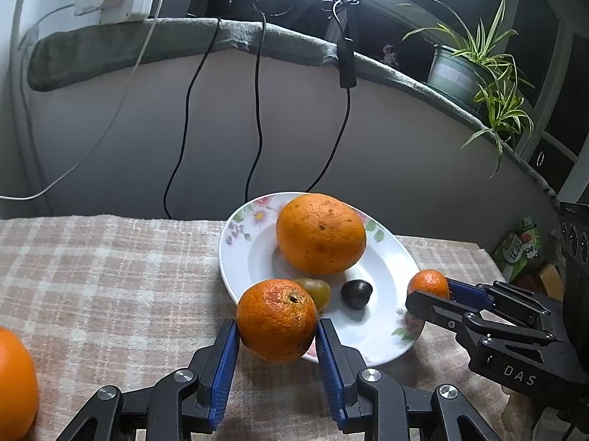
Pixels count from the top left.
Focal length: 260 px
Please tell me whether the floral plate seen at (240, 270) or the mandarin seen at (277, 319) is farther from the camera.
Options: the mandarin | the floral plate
the floral plate
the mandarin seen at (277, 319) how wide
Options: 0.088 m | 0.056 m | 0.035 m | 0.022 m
0.035 m
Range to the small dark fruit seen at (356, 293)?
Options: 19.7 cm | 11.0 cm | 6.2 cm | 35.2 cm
19.7 cm
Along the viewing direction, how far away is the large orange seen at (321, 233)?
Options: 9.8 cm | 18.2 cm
18.2 cm
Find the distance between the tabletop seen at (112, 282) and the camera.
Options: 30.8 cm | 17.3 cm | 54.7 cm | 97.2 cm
17.3 cm
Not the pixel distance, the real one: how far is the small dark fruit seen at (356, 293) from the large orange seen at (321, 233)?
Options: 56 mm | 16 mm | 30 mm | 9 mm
56 mm
